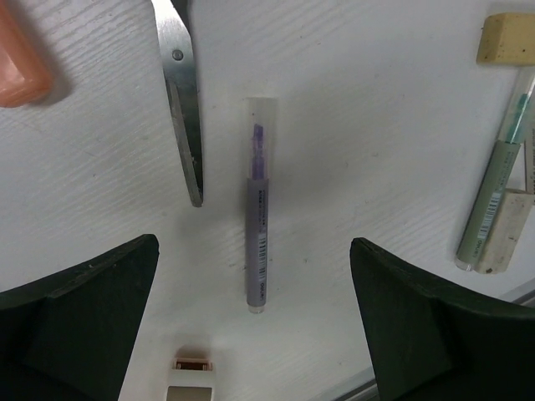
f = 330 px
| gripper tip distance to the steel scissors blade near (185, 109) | 68 mm |
